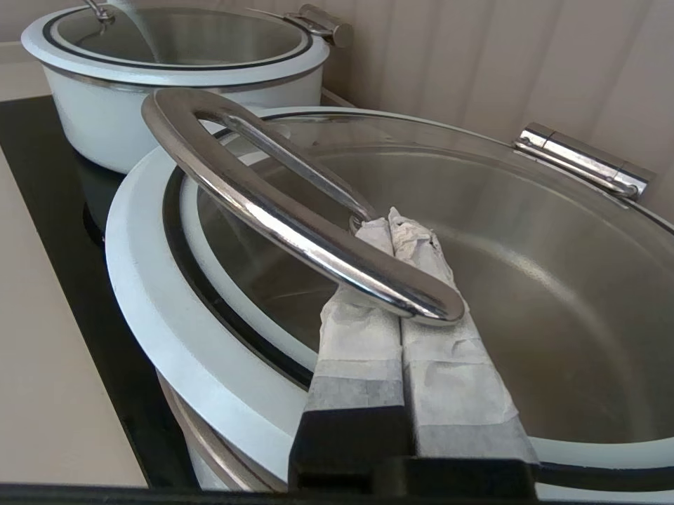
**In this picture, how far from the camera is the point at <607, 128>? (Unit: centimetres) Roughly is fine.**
The camera is 40 centimetres from the point at <607, 128>.

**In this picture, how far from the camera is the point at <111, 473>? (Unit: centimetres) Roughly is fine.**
The camera is 27 centimetres from the point at <111, 473>.

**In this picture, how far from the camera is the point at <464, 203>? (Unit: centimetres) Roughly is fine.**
The camera is 36 centimetres from the point at <464, 203>.

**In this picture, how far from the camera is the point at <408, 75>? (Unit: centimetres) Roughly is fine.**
The camera is 58 centimetres from the point at <408, 75>.

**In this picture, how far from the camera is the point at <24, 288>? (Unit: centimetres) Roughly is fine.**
The camera is 38 centimetres from the point at <24, 288>.

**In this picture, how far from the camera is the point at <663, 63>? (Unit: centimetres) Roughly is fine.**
The camera is 35 centimetres from the point at <663, 63>.

